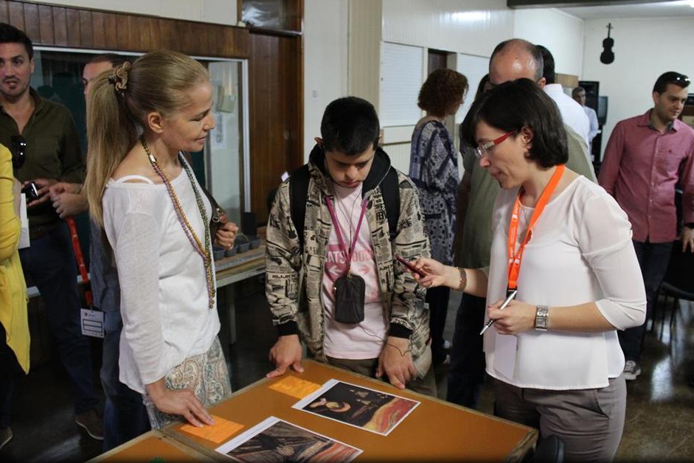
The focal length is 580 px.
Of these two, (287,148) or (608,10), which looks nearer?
(287,148)

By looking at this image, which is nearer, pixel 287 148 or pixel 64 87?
pixel 64 87

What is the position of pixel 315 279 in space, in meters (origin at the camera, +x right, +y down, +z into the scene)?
(-0.09, 0.13, 1.62)

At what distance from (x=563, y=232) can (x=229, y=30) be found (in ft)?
12.0

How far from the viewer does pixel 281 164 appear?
16.9ft

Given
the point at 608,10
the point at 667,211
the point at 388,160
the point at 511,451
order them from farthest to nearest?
the point at 608,10
the point at 667,211
the point at 388,160
the point at 511,451

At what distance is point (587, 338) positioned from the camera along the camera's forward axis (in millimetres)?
1338

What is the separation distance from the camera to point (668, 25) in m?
12.2

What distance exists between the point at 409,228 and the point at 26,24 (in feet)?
8.72

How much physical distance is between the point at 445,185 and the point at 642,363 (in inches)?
66.3

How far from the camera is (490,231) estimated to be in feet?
7.03

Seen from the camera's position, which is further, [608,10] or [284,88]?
[608,10]

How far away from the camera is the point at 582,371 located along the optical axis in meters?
1.34

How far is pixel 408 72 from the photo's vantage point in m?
6.50

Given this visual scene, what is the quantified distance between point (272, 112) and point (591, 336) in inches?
158

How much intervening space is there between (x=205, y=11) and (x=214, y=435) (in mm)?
3552

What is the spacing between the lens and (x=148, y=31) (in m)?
3.75

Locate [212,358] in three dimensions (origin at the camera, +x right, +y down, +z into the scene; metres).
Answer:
(-0.34, 0.32, 1.50)

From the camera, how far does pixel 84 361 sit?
8.98ft

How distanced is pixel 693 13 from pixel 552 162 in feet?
42.5

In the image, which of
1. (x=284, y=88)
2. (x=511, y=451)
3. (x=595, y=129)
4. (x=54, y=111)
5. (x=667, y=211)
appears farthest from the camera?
(x=595, y=129)

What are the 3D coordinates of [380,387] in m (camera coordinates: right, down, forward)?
(0.09, 0.41, 1.53)

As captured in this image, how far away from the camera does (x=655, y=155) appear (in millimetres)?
3148
